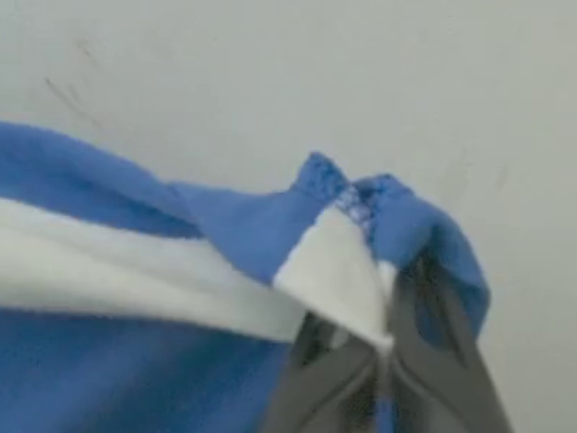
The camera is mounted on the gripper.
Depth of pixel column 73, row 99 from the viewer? ~12.1 inches
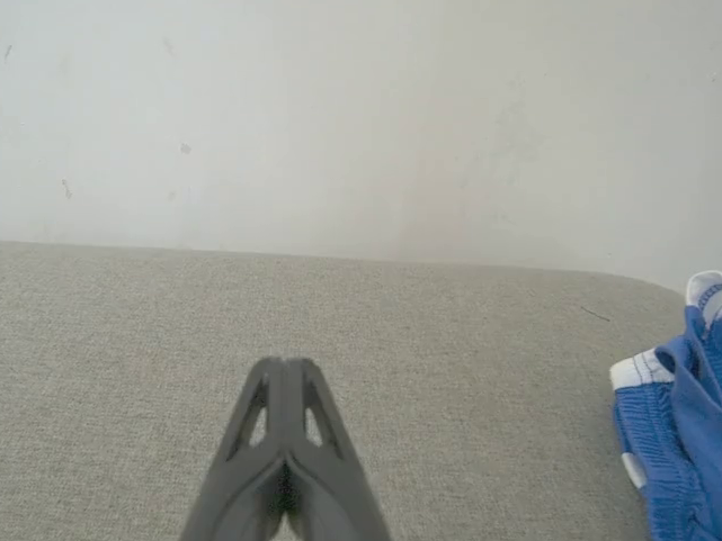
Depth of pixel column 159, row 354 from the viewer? ~11.5 inches
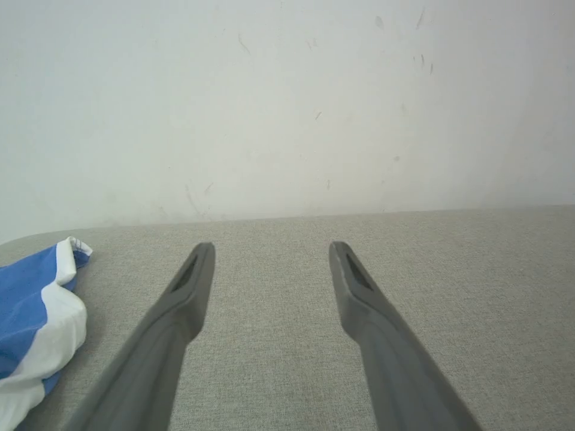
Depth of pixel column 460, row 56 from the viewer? ~18.2 inches
